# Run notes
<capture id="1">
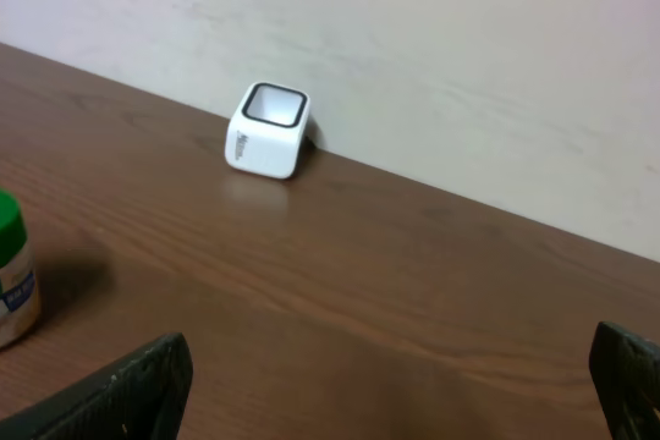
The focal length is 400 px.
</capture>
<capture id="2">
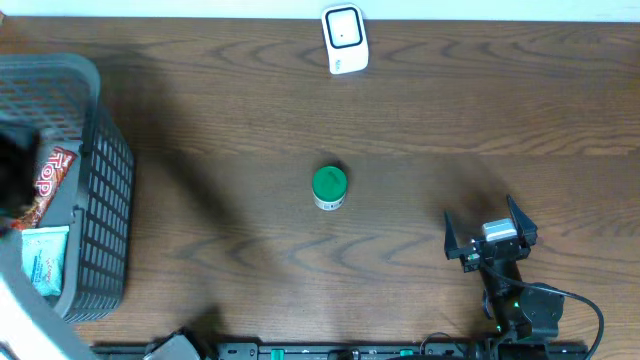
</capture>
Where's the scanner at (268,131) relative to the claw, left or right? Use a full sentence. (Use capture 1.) Measured against the claw, the scanner at (268,131) lies left.
